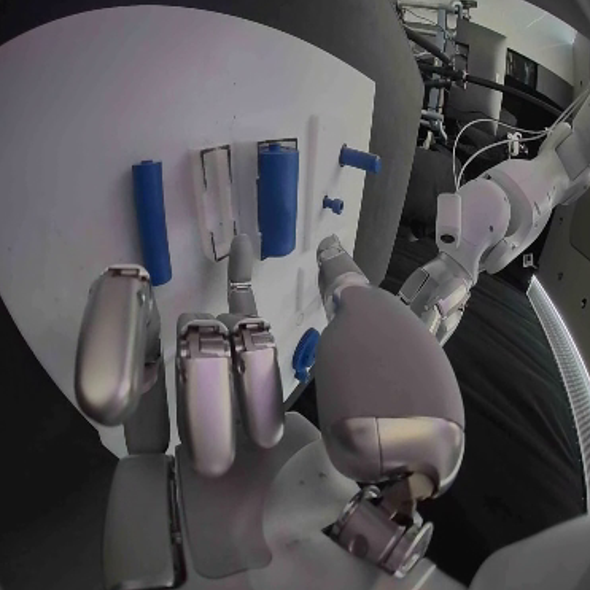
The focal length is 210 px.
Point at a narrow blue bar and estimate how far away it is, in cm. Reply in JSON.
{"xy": [150, 218], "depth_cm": 8.7}
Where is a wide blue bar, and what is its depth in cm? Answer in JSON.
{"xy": [277, 197], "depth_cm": 12.9}
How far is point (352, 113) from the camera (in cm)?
20.9
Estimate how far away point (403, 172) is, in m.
0.511
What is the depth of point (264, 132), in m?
0.135
